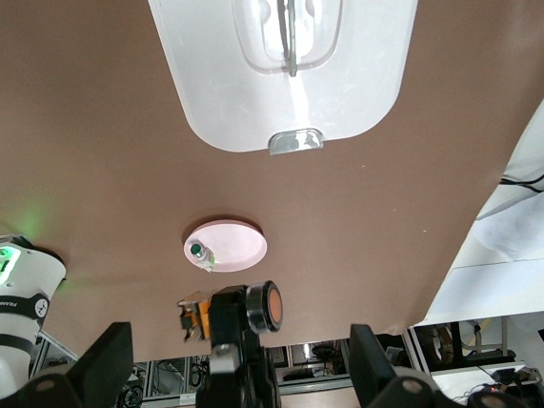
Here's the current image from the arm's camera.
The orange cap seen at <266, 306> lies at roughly 13.1 inches from the camera.
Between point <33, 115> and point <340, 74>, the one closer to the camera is point <340, 74>.
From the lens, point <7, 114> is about 21.3 inches away.
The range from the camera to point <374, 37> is 13.9 inches.
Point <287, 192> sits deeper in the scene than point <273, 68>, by 14.2 inches.
